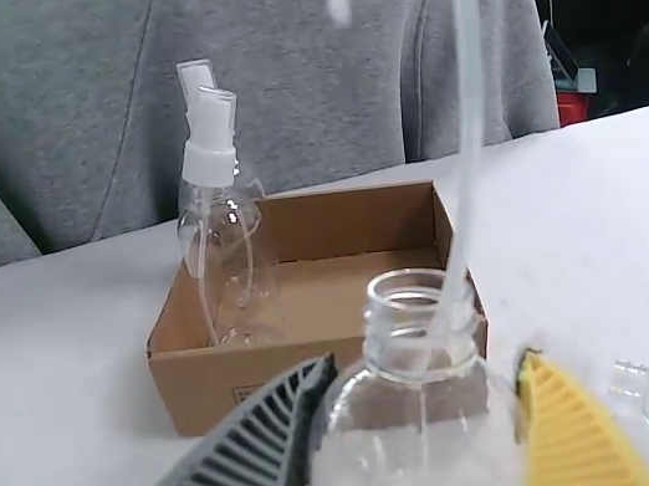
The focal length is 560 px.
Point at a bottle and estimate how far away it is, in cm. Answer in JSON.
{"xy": [418, 450], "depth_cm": 11.0}
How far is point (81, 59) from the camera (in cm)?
39.1
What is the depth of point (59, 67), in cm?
38.8
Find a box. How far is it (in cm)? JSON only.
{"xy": [337, 239], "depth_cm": 45.2}
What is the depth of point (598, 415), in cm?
10.0
